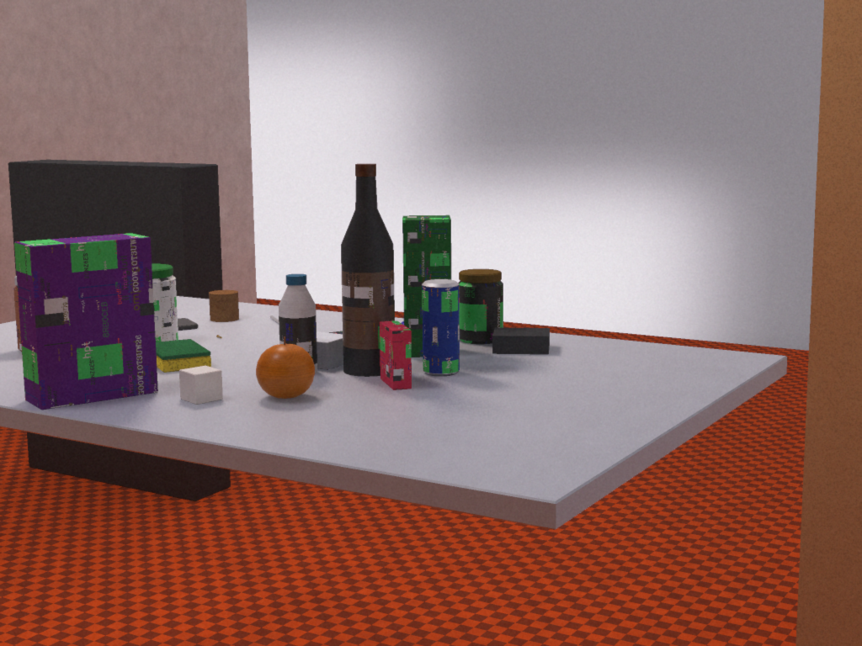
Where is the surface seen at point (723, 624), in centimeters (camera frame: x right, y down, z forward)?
(69.2, 71.4, 301.3)

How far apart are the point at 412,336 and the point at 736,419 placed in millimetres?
3183

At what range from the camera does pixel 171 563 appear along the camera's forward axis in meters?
3.443

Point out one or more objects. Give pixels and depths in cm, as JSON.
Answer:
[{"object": "bottle", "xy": [298, 316], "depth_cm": 181.3}]

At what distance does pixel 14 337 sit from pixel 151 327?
53.3cm

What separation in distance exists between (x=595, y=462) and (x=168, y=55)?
5.327 metres

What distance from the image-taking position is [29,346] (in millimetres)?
1662

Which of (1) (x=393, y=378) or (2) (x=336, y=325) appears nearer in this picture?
(1) (x=393, y=378)

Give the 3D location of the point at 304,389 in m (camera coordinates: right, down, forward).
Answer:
(-0.168, 0.087, 1.685)

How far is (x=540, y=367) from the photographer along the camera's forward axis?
73.89 inches

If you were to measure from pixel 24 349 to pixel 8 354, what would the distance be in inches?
13.90

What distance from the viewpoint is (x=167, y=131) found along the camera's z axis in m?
6.322

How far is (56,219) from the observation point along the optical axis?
13.367 ft

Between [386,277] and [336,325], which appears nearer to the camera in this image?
[386,277]

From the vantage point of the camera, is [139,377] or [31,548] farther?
[31,548]

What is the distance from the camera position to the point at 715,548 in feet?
11.530

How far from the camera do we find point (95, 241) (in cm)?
166.0

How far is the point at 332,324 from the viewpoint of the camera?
7.348ft
